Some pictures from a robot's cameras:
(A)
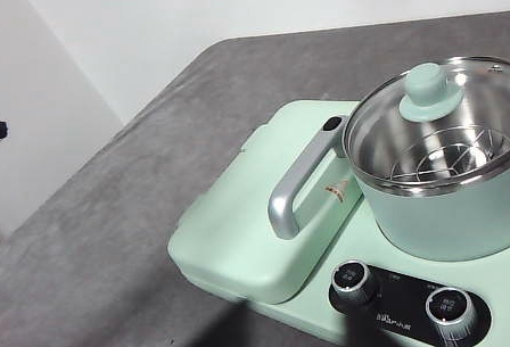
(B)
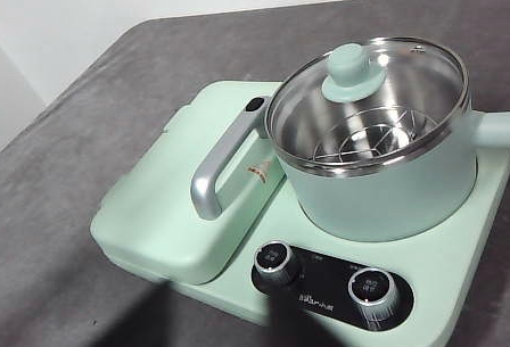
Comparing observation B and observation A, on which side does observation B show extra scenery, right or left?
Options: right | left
right
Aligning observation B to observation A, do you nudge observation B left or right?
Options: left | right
right
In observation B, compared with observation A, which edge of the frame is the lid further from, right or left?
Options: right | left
right
